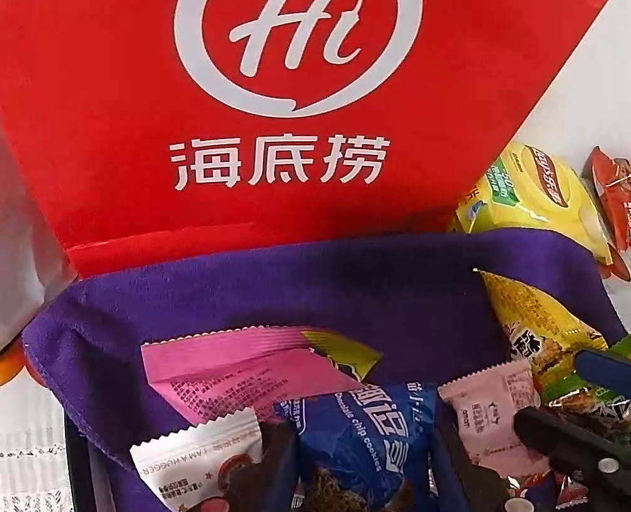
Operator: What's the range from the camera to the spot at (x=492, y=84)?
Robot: 14.4 cm
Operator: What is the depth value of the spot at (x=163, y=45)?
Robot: 10.9 cm
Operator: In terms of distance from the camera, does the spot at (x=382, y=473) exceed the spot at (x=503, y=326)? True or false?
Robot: false
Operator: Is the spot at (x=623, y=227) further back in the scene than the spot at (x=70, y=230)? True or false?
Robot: true
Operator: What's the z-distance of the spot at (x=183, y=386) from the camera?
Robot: 13.3 cm
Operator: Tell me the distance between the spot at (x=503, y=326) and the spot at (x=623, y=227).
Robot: 27.4 cm
